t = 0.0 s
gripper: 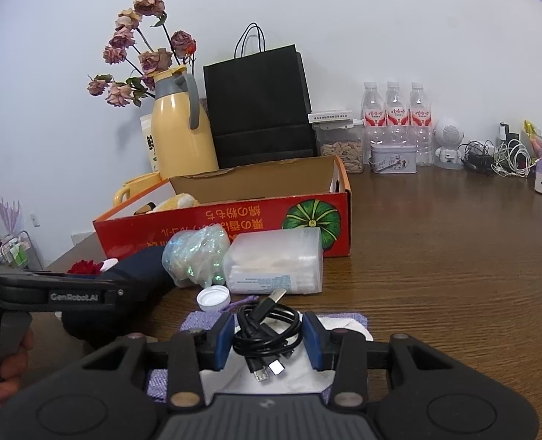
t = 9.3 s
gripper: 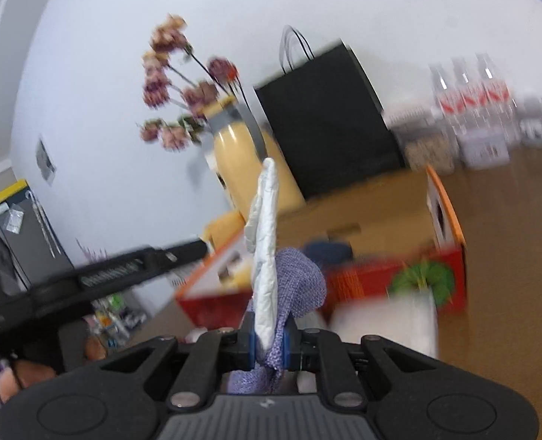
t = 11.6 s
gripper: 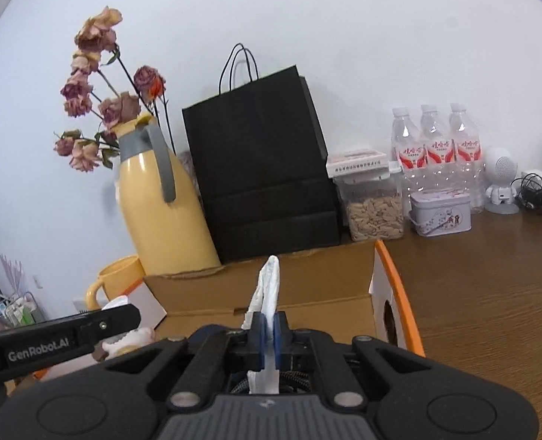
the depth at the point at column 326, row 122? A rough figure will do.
Looks like 547 mm.

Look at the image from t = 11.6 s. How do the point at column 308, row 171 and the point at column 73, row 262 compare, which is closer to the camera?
That's the point at column 308, row 171.

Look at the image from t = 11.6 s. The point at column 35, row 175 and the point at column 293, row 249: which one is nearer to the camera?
The point at column 293, row 249 is the nearer one.

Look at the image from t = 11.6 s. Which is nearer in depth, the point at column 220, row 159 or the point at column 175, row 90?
The point at column 220, row 159 is closer.

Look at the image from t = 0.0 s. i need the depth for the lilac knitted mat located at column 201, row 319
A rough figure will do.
Approximately 209 mm.

